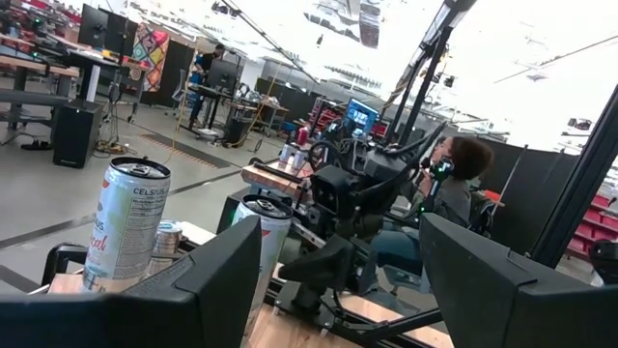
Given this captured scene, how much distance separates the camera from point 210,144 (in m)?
5.484

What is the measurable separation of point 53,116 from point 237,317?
4.074 meters

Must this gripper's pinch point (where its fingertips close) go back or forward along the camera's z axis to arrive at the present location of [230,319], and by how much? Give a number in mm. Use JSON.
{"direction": "back", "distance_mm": 34}

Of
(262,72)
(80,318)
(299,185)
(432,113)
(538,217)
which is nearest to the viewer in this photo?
(80,318)

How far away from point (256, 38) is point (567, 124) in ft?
15.393

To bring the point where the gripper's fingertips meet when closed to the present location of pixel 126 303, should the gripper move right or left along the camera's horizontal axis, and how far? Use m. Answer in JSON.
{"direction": "left", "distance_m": 0.034}

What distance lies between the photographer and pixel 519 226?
3.219 meters

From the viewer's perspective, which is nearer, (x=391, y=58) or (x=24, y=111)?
(x=24, y=111)

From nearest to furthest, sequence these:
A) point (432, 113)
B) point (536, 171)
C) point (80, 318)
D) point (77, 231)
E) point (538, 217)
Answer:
point (80, 318) < point (77, 231) < point (538, 217) < point (536, 171) < point (432, 113)

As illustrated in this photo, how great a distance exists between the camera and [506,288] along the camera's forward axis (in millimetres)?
64

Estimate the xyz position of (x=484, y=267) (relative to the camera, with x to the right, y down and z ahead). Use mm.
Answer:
(39, 21, 71)

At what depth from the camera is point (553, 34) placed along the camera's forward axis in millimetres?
3474

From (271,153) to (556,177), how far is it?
3776 millimetres

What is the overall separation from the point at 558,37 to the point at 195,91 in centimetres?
512.8

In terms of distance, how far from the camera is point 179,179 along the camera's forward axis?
141.80 inches

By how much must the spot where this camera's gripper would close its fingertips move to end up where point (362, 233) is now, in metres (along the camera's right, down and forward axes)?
(0.061, 0.059, 0.319)

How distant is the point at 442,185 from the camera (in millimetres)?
1932

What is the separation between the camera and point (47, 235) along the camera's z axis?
77.60 inches

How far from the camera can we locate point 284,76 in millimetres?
5336

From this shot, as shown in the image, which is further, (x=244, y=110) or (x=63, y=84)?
(x=244, y=110)

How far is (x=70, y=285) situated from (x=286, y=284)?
434 mm

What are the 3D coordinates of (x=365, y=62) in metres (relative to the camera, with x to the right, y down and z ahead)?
(0.887, -1.852, 5.072)

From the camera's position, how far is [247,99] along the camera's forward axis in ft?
17.904

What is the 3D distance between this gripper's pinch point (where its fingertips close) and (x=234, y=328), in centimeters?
4.7

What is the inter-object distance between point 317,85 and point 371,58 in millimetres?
979

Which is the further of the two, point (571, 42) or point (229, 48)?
point (229, 48)

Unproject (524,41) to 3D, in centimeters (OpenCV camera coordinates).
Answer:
(261.8, -165.5, 378.6)
